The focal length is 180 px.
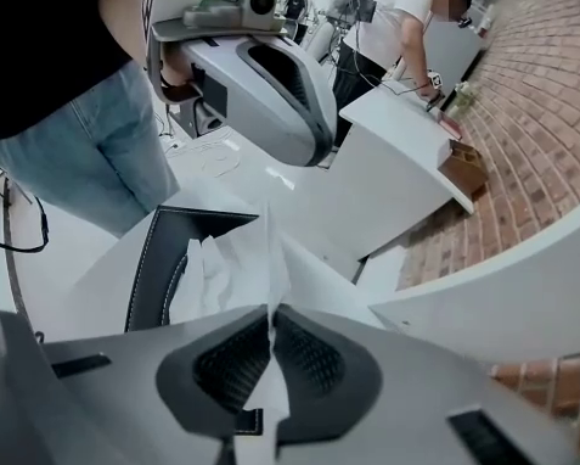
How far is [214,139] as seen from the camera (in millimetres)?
1253

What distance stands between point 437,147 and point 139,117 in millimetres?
998

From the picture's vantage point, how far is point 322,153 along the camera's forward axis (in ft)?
0.279

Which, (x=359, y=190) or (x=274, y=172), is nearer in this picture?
(x=359, y=190)

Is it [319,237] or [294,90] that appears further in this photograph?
[319,237]

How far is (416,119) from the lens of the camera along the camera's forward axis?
682 mm

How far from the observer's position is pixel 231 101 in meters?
0.078

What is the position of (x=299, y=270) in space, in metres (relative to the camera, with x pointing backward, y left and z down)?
(-0.273, -0.015, 0.057)

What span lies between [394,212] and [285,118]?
0.797 metres

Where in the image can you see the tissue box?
[158, 262]

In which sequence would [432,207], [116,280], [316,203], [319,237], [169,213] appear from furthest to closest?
[319,237], [316,203], [432,207], [116,280], [169,213]

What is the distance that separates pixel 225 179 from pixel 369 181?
2.895 ft

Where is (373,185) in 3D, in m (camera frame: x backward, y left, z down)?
(-0.701, -0.343, -0.185)

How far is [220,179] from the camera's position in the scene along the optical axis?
1132mm

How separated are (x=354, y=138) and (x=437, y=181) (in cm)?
33.1

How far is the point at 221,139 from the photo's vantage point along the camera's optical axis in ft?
4.158

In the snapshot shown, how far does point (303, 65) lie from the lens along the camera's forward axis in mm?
97

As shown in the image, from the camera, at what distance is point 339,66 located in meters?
0.743
